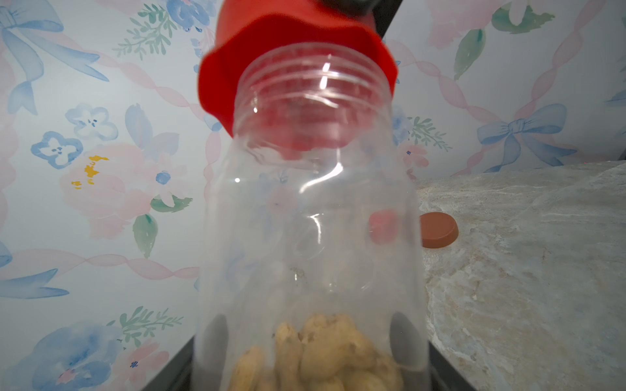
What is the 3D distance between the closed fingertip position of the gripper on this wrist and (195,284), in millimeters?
559

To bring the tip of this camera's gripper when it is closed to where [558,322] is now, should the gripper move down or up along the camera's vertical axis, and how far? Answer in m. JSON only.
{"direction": "down", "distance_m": 0.089}

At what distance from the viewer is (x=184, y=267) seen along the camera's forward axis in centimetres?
53.8

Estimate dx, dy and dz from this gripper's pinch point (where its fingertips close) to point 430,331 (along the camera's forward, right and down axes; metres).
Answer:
(0.220, 0.176, 0.128)

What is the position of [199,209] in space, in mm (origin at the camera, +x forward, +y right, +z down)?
(566, -282, 24)

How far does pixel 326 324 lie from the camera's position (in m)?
0.049

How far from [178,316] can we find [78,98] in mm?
474

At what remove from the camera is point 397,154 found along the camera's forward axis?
670 millimetres

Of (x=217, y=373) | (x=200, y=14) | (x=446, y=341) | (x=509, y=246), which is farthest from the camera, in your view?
(x=200, y=14)

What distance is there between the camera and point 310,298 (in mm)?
73

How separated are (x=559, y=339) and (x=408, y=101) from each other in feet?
1.683

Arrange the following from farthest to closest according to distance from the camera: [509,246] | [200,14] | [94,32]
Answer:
[200,14], [94,32], [509,246]

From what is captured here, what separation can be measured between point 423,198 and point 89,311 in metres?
0.750

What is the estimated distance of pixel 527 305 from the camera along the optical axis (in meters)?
0.290

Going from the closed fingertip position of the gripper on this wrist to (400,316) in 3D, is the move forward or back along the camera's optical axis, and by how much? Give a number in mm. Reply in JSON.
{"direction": "forward", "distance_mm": 224}

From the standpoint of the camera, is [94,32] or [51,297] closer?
[51,297]

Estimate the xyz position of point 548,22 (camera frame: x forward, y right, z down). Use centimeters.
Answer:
(39.4, 43.1, -29.8)

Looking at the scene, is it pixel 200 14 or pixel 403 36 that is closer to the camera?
pixel 403 36

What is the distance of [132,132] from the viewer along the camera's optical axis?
0.476 m

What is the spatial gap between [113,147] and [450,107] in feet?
2.509

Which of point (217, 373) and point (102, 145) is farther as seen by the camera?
point (102, 145)

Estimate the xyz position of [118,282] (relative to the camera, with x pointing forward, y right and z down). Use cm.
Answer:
(45.1, -39.2, 16.0)

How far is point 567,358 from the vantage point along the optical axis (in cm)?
23.8

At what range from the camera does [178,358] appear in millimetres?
68

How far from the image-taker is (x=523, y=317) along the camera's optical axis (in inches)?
11.12

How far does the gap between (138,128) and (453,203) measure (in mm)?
717

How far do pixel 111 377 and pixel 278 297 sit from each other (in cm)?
60.6
